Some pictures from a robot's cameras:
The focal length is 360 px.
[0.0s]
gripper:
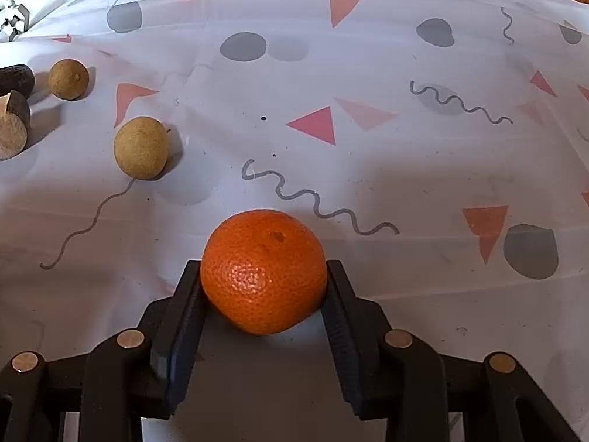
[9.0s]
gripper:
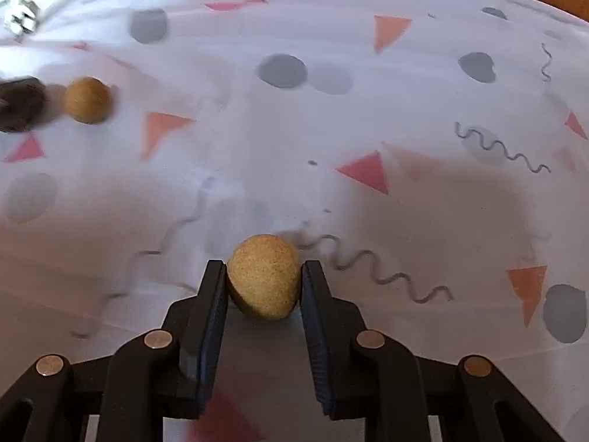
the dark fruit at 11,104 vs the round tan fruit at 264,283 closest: The round tan fruit
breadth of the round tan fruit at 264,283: 0.02 metres
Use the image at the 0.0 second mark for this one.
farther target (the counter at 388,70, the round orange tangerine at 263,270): The counter
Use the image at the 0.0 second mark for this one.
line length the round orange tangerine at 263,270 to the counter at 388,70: 0.16 metres
